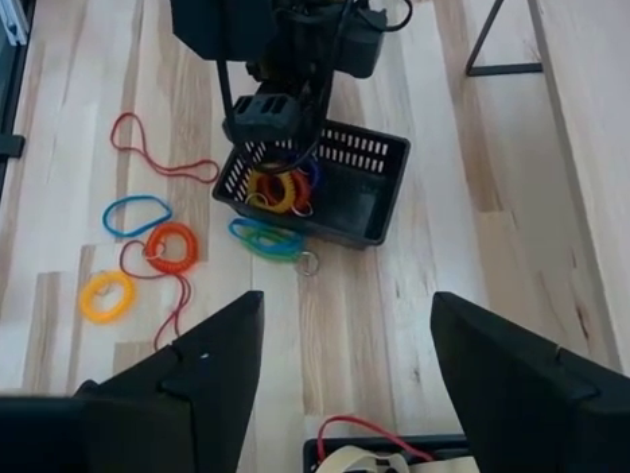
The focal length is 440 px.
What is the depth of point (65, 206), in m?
0.460
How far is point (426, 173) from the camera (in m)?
0.446
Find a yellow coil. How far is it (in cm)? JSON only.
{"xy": [282, 209], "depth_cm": 42.0}
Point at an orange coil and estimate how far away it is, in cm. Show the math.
Position in the image: (167, 229)
Opposite edges: (144, 248), (197, 248)
Apparent size = 197 - 144 = 53 px
Actual size ≈ 5.4 cm
Distance = focal length * actual size / apparent size = 440 * 5.4 / 53 = 44.8 cm
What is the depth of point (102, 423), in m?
0.040
